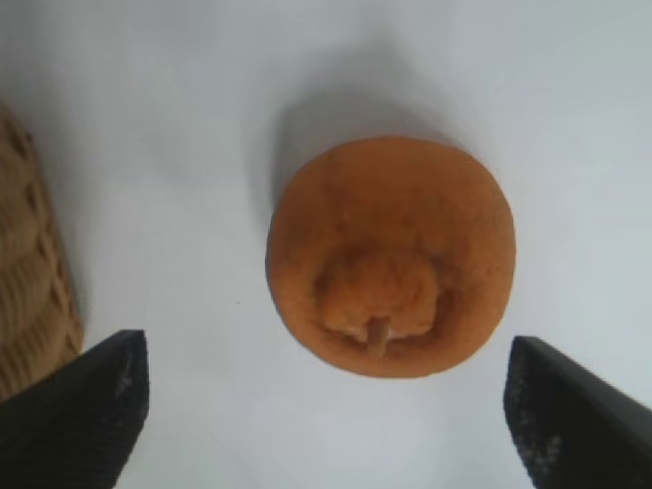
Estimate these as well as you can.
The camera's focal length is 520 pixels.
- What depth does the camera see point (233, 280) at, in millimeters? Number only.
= 225
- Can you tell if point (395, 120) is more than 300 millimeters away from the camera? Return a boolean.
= false
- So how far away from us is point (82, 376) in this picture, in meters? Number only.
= 0.093
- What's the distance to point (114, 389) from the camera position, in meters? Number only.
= 0.102
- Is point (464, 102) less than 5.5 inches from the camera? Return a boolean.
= false
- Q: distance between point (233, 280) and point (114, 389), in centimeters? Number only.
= 12.3
